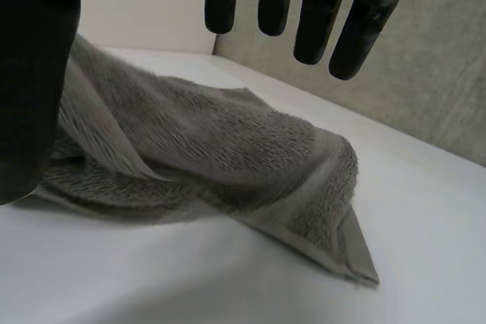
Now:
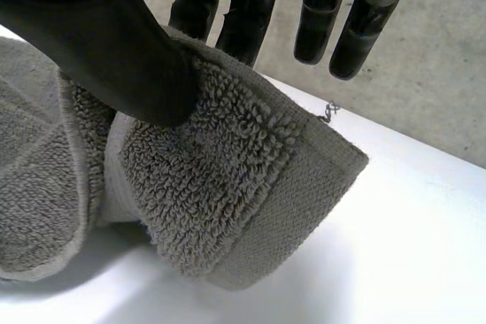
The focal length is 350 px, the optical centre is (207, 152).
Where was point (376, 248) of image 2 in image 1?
out of view
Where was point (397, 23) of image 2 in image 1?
out of view
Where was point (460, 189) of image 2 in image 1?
out of view
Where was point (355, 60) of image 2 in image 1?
on the gripper
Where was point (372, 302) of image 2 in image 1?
out of view
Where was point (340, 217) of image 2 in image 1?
out of view
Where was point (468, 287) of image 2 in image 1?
out of view
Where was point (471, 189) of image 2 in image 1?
out of view
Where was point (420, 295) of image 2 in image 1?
out of view
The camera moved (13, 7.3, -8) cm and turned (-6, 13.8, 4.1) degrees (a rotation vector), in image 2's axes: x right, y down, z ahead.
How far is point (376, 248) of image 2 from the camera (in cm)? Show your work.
In image 1: out of view, so can't triangulate
Estimated depth: about 32.8 cm
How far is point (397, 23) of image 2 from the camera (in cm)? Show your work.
In image 1: out of view, so can't triangulate
Estimated depth: about 56.1 cm
